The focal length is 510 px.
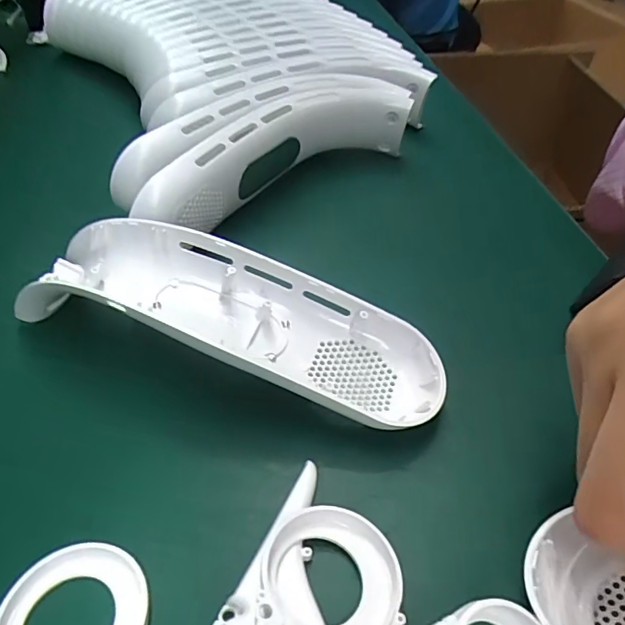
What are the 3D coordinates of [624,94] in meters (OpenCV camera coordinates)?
(0.789, -0.553, 1.294)

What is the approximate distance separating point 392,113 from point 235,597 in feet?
0.953

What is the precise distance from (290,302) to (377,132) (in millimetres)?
174

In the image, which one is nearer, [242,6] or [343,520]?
[343,520]

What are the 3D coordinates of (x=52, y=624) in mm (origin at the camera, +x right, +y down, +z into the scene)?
(-83, 99, 163)

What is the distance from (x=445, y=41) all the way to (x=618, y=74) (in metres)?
0.627

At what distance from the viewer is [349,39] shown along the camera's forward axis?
0.398 metres

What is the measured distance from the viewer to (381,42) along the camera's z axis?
40.5 centimetres

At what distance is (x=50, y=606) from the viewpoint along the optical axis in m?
0.167

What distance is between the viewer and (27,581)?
166 mm

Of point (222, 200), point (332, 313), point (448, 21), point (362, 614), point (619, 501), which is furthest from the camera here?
point (448, 21)

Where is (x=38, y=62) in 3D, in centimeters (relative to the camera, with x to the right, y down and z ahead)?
(-26.8, -24.4, 49.9)

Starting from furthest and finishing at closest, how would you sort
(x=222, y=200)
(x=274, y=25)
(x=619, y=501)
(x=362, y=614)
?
(x=274, y=25), (x=222, y=200), (x=362, y=614), (x=619, y=501)

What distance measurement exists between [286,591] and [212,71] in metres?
0.320

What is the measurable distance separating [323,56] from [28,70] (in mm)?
319

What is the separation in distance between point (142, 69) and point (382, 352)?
30.9 centimetres

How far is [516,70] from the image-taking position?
789mm

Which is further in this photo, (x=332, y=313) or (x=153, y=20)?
(x=153, y=20)

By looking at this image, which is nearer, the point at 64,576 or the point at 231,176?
the point at 64,576

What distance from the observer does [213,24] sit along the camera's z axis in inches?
16.41

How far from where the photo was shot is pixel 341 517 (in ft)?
0.587

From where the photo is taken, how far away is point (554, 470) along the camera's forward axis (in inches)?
7.86

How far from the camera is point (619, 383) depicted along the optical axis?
0.132 meters
